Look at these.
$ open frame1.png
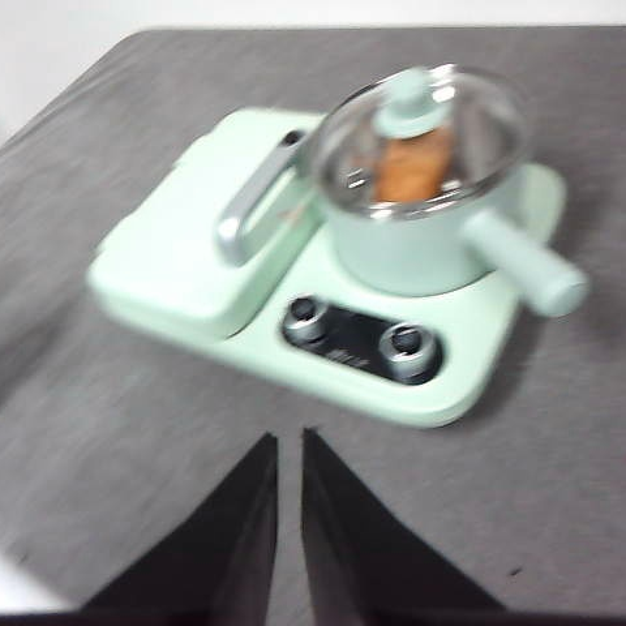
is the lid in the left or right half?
Right.
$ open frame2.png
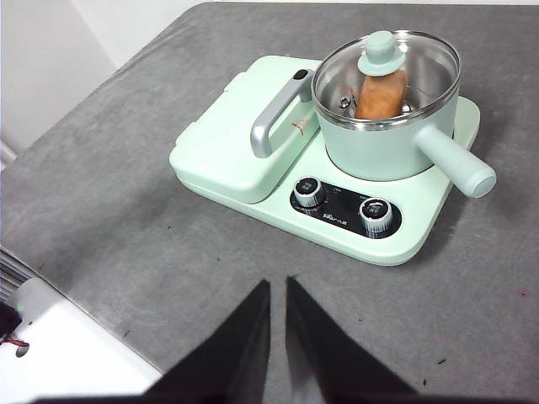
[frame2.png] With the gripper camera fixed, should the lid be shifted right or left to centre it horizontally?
Left.
